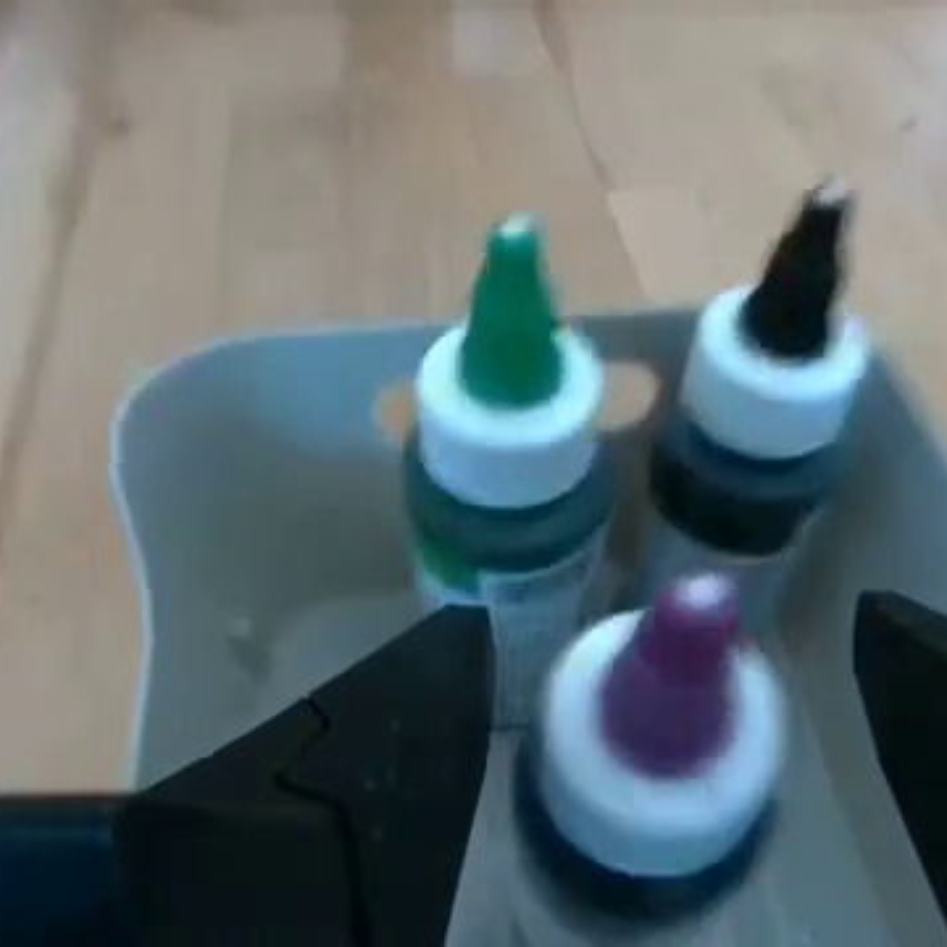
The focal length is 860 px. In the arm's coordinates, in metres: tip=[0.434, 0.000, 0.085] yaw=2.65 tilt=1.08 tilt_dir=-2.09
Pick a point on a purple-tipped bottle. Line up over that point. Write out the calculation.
Purple-tipped bottle: at (656, 724)
Going straight down, the gripper lands at: (619, 857)
Gap right in the image ~ -0.005 m (as if seen from straight overhead; perspective puts the point's pixel right of the landing spot)
Gap up in the image ~ -0.018 m (as if seen from straight overhead; perspective puts the point's pixel above the landing spot)
Image right, in the arm's axes = (cos(yaw), sin(yaw)) = (cos(2.65), sin(2.65)) = (-0.882, 0.472)
Image up, in the arm's axes = (-sin(yaw), cos(yaw)) = (-0.472, -0.882)
Move = gap right * image right + gap up * image up = -0.005 * (-0.882, 0.472) + (-0.018) * (-0.472, -0.882) = (0.013, 0.014) m
New position = tip + move = (0.434, 0.000) + (0.013, 0.014) = (0.447, 0.014) m
Length of the move = sqrt(0.013**2 + 0.014**2) = 0.019 m
Already lined up (within 0.02 m)? 0.019 < 0.02, so yes
